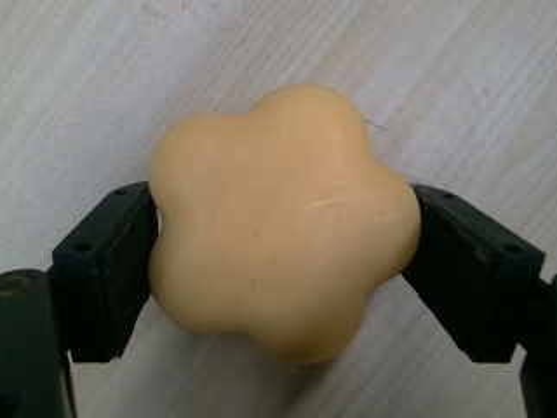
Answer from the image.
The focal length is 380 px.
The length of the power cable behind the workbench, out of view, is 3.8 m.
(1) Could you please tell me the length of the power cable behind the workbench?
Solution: 3.8 m
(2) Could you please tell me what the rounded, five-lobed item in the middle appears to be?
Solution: A flower-shaped object, possibly soap
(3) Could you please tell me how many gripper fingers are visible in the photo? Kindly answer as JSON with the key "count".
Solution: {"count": 2}
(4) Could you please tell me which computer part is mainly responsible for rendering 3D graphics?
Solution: The graphics card (GPU)
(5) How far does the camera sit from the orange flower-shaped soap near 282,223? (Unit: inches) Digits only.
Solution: 3.1
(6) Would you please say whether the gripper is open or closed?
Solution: Open, around an object
